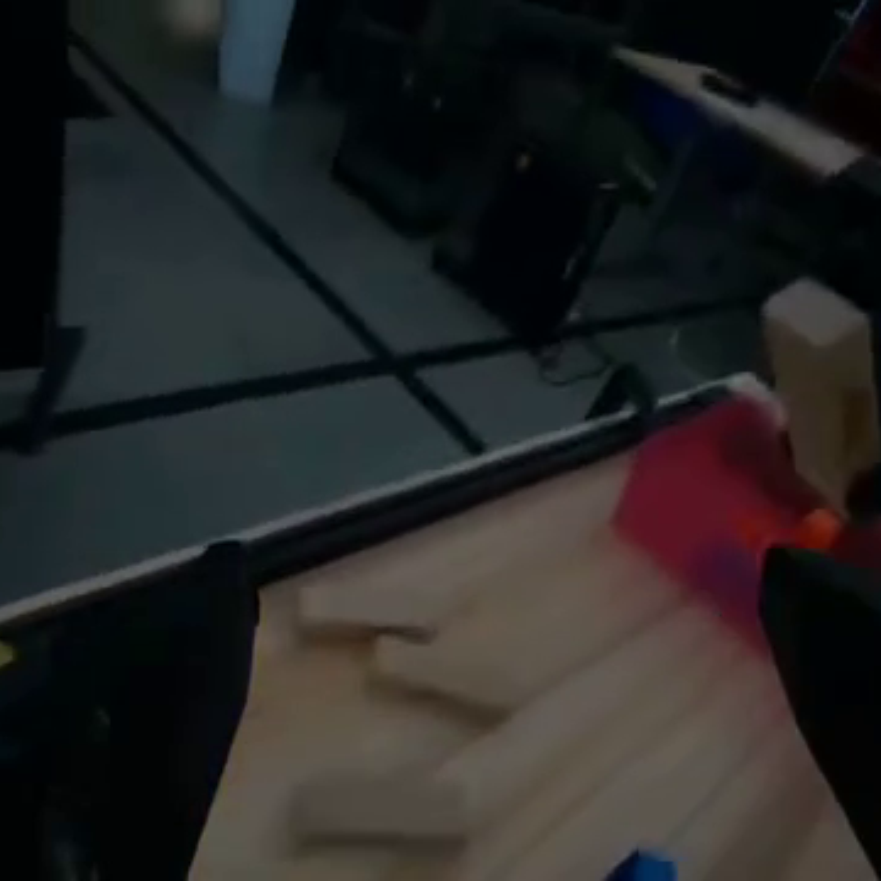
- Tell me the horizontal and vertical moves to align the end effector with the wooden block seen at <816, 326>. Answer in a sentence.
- Move 7.9 centimetres to the right and 1.8 centimetres up to align with the wooden block seen at <816, 326>.
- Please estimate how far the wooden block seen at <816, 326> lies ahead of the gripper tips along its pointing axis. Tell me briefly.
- Approximately 9.3 centimetres.
